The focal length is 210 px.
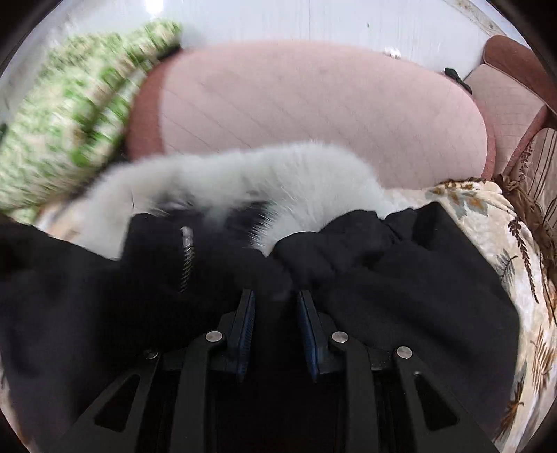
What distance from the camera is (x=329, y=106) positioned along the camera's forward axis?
0.242 m

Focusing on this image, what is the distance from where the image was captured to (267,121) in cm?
25.0

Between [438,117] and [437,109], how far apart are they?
15mm

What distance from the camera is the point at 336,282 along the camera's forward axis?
120 mm

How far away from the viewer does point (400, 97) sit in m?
0.233

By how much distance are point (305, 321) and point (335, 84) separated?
11.71 inches

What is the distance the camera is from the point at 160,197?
0.601ft

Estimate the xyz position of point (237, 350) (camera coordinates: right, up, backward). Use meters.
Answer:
(-0.014, -0.040, -0.070)

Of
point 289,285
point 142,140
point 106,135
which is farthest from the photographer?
point 142,140

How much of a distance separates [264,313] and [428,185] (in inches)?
15.08

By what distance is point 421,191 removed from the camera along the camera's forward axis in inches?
12.11

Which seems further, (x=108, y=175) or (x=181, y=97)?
(x=181, y=97)

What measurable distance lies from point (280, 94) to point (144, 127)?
0.204 m

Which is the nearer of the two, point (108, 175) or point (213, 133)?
point (108, 175)

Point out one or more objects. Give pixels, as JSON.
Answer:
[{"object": "black coat", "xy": [383, 279]}]

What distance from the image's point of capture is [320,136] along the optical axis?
26.3 cm

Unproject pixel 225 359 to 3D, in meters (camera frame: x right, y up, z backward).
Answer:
(-0.018, -0.042, -0.066)

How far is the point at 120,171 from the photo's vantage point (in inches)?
6.71
